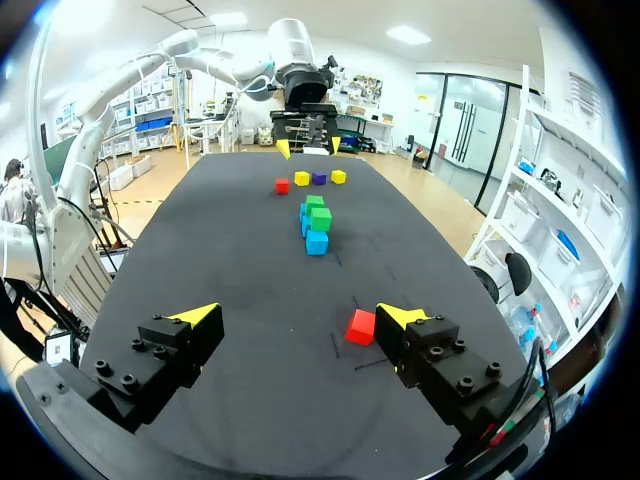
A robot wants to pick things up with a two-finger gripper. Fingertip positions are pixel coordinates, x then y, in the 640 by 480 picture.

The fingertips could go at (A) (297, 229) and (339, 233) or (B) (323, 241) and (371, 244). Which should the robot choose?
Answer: A

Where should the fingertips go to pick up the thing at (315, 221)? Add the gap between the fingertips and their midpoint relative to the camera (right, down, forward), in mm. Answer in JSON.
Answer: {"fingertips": [[301, 230], [335, 233]], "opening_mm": 56, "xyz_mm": [21, -2, 352]}

